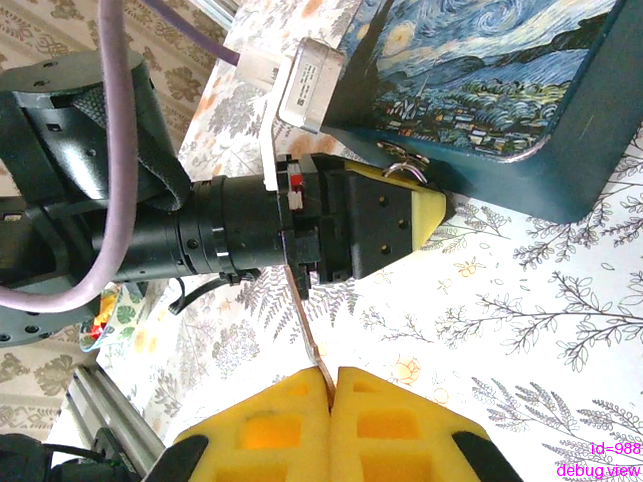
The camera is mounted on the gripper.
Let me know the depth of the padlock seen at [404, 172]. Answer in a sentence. I'd estimate 23.8 centimeters.
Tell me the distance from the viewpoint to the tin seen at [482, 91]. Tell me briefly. Approximately 17.2 centimeters.
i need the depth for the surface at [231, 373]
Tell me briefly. Depth: 35.4 centimeters.
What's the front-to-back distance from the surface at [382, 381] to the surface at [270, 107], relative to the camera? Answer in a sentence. That's about 11.3 centimeters.
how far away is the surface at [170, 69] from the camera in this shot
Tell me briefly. Looks like 74.2 centimeters.
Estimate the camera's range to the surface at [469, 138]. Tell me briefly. Somewhere near 16.8 centimeters.
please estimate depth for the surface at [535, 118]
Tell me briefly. Around 15.0 centimeters.
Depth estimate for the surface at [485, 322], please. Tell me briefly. Somewhere near 21.2 centimeters.
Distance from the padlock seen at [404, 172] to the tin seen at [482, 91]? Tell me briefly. About 7.3 centimeters, straight-line.
